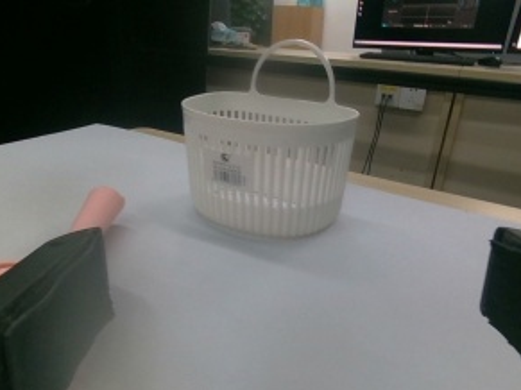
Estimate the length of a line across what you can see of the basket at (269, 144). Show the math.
True span ≈ 14.3 cm
Opposite edges: (186, 148), (354, 132)
Span in pixels = √((354 − 186)² + (148 − 132)²) = 169 px
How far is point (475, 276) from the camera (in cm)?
29.1
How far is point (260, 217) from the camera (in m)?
0.324
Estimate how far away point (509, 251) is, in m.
0.079
